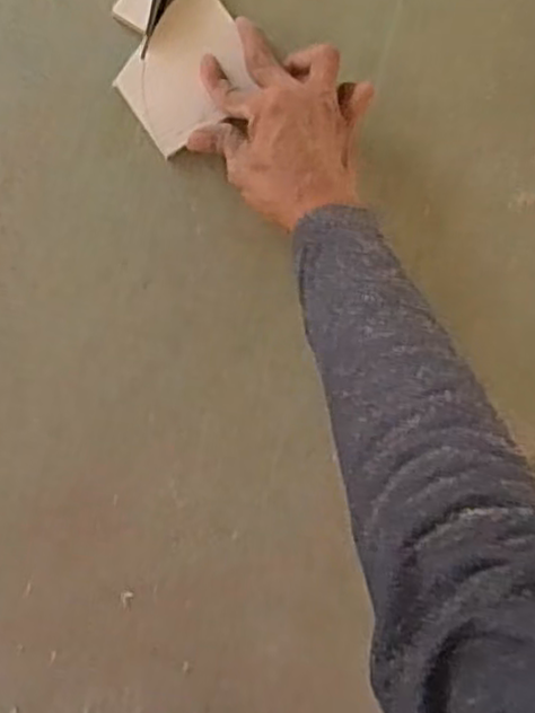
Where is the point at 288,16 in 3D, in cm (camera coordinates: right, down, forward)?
(1.7, -26.0, 57.8)

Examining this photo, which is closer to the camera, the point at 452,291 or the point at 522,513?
the point at 522,513

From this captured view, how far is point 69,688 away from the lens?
55.2 centimetres

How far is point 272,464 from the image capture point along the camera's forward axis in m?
0.579

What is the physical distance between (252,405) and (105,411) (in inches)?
4.06

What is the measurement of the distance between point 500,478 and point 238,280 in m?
0.256

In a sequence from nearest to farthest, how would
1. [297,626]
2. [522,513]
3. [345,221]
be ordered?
[522,513] < [345,221] < [297,626]

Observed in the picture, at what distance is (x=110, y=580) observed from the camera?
560 millimetres

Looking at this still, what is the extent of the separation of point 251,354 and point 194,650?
0.655 ft

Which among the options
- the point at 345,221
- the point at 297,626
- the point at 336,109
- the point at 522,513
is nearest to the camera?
the point at 522,513

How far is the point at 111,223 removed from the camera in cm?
55.7

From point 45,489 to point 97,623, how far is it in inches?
3.71

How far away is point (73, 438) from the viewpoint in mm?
555

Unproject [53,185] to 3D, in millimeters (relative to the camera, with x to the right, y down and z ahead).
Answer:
(-155, -123, 549)

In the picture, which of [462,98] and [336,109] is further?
[462,98]

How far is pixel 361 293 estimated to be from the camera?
0.447 m

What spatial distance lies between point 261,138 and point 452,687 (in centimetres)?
32.0

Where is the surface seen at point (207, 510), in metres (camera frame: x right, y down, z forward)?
(-0.044, 0.103, 0.569)

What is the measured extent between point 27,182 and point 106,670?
1.102ft

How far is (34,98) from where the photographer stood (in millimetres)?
543

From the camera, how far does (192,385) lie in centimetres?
56.3

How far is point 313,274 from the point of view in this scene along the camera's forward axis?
0.483m
